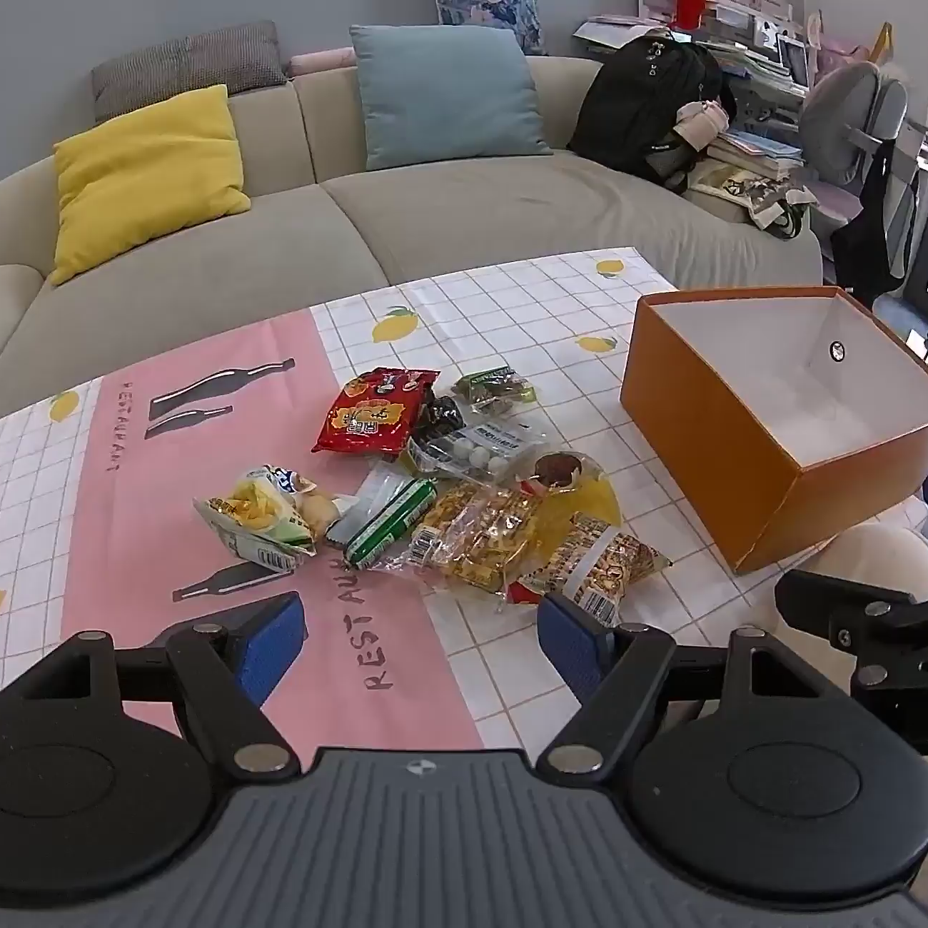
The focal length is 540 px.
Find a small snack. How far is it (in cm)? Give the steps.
Location: (490, 391)
Opposite edges: (464, 399), (529, 383)
Size in pixels = √((529 - 464)² + (399 - 383)²) = 67 px
Actual size ≈ 6.1 cm
Depth = focal length · actual size / size in pixels = 540 · 6.1 / 67 = 49.2 cm
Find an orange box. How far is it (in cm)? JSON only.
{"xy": [788, 414], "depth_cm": 46.5}
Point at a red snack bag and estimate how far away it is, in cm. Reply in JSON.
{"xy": [375, 410], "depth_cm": 46.4}
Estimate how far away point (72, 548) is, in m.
0.417
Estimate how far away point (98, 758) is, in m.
0.052
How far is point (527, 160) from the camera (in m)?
1.050
